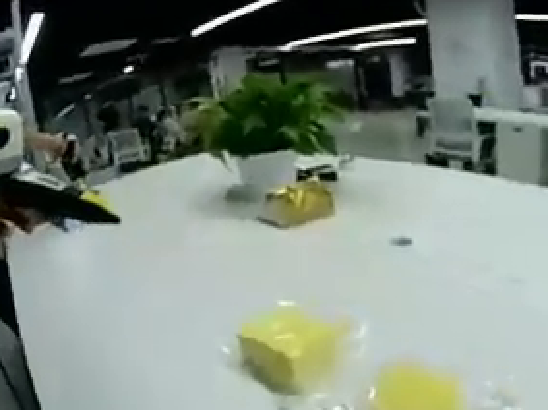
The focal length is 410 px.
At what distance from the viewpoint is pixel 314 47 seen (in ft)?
17.554

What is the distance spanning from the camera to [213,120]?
990mm

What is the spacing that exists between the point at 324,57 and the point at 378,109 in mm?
1020

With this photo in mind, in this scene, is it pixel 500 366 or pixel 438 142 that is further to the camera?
pixel 438 142

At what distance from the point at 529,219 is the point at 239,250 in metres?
0.578

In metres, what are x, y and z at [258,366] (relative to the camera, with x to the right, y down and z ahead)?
(-0.016, 0.161, 0.388)

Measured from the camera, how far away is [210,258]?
28.74 inches

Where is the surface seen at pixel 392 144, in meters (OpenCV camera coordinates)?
(1.470, -0.816, 5.033)

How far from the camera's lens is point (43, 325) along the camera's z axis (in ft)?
1.859

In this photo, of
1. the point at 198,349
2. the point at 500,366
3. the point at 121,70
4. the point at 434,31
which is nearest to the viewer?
the point at 500,366

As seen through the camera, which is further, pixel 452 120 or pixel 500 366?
pixel 452 120

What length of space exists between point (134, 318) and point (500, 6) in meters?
5.716

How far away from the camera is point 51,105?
16.688 feet

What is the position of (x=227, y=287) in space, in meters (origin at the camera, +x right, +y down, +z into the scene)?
(-0.070, 0.122, 0.604)

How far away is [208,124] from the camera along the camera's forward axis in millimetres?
1006

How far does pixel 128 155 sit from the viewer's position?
16.344ft

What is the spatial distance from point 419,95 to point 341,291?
5.300 m

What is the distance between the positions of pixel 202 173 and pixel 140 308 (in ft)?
3.712

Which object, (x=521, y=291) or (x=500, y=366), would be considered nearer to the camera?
(x=500, y=366)

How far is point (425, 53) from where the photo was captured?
509.6cm

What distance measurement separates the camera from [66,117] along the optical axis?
5.187m

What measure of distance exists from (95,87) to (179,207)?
4982mm

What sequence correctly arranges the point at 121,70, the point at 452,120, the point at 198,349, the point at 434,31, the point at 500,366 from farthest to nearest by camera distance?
1. the point at 121,70
2. the point at 434,31
3. the point at 452,120
4. the point at 198,349
5. the point at 500,366
